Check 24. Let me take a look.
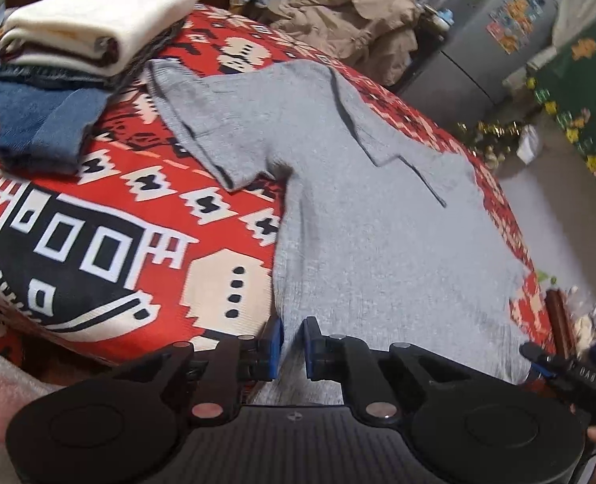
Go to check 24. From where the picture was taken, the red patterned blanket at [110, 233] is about 0.146 m away.
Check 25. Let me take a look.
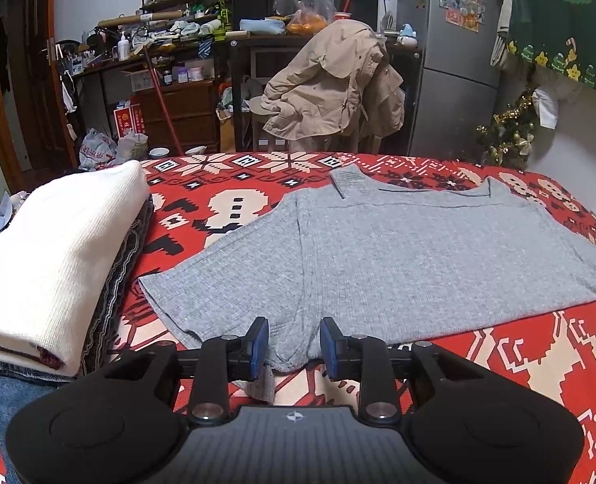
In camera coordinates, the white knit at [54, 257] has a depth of 0.143 m.
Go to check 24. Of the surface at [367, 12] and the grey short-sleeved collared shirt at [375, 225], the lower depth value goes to the grey short-sleeved collared shirt at [375, 225].
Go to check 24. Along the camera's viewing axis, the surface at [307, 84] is 0.331 m out.
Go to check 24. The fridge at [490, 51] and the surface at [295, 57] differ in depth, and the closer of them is the surface at [295, 57].
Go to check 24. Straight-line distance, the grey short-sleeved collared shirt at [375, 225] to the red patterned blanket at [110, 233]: 0.219 m.
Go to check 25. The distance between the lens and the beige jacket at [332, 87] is 0.932 m.
